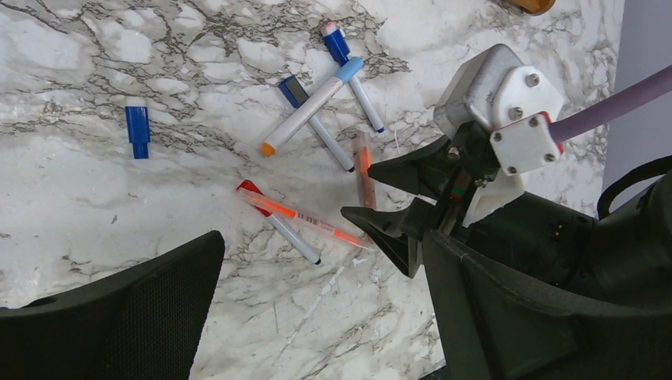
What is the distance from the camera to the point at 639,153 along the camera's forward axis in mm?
665

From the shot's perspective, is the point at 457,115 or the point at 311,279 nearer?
the point at 457,115

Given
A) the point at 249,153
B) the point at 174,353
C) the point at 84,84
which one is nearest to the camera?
the point at 174,353

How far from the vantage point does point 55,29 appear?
0.20 meters

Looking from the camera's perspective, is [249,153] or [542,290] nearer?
[542,290]

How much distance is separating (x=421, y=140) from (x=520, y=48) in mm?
229

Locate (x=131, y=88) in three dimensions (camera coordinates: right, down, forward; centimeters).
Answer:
(-14.0, -7.2, 22.9)

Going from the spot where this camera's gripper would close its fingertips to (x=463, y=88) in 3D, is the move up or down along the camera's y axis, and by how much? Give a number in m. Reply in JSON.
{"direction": "up", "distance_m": 0.063}

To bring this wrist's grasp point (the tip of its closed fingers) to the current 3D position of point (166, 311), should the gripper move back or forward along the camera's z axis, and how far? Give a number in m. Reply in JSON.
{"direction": "back", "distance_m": 0.051}

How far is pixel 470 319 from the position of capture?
0.322ft

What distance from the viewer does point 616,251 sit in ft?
0.51

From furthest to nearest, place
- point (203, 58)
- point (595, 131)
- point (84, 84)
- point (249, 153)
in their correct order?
point (595, 131), point (249, 153), point (203, 58), point (84, 84)

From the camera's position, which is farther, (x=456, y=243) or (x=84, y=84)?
(x=84, y=84)

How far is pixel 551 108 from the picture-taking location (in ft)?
0.49

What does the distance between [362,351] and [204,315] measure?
0.955 feet

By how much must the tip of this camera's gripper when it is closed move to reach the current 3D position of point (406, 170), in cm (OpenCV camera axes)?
(6.0, -3.7, 12.4)

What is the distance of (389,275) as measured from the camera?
1.267ft

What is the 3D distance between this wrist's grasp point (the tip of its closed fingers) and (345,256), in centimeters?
20.3

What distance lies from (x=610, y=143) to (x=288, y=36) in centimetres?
72.9

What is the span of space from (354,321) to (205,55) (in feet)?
0.95

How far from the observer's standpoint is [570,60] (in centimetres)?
55.6

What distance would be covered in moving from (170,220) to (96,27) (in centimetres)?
13.4

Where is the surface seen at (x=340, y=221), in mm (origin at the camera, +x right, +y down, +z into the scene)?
(1, 26, 338)

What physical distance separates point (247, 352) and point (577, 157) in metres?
0.63

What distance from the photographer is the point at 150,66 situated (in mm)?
234

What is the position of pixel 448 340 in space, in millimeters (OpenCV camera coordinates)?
(37, 50, 117)

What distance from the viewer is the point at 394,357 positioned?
1.336ft
